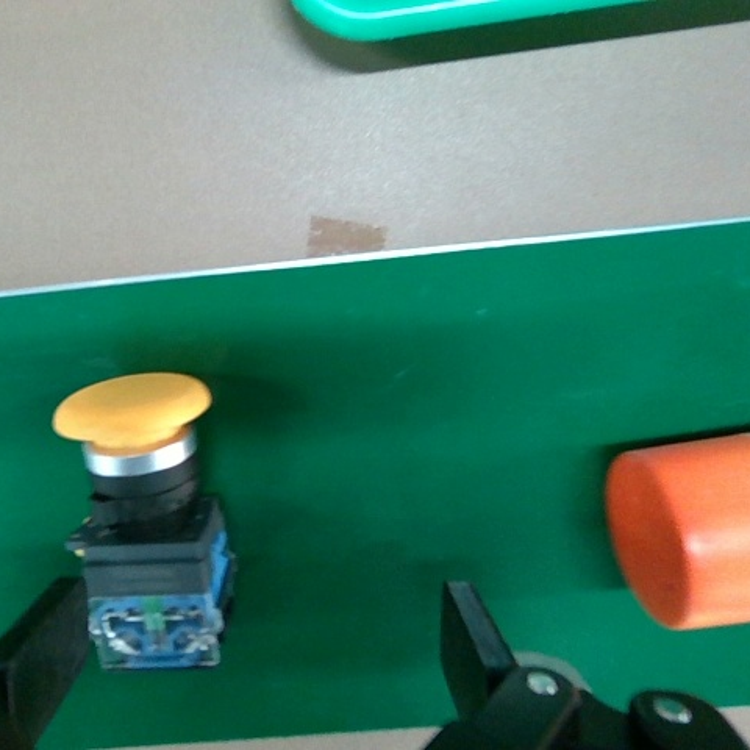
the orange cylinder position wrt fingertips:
10.7 cm to the right, 2.8 cm up and 1.6 cm back
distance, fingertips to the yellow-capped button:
6.3 cm
